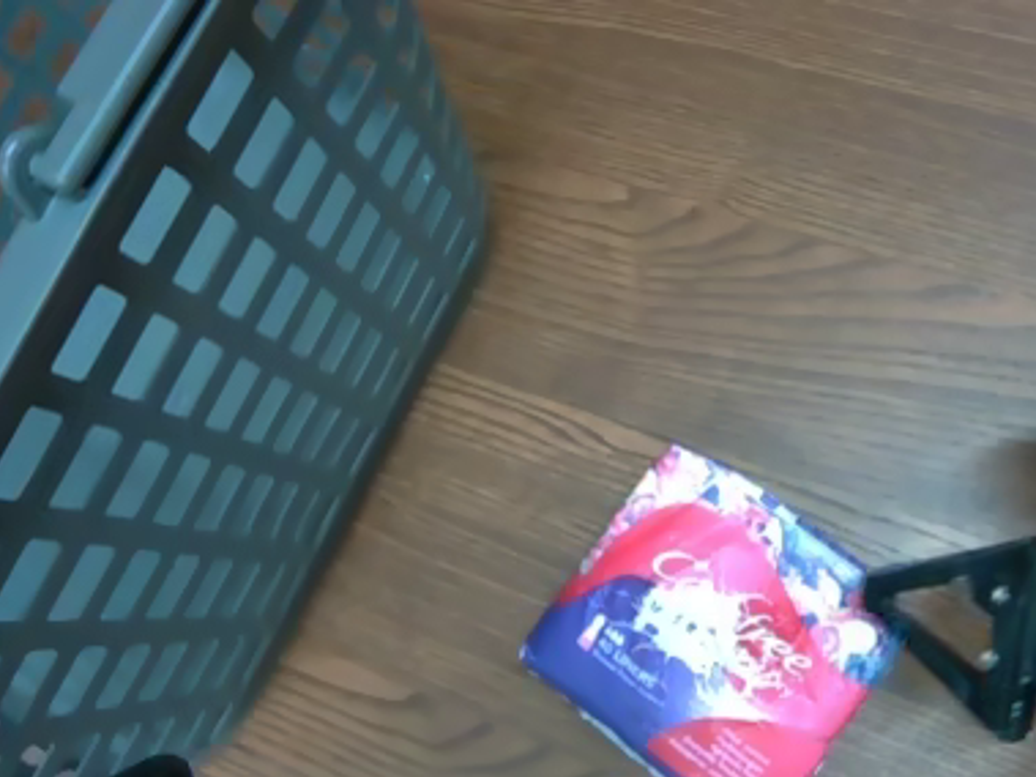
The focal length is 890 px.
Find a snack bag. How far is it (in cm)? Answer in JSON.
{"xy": [706, 641], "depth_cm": 37.0}
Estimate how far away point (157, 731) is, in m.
0.37
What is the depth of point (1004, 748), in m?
0.40
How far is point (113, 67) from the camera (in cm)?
19.6
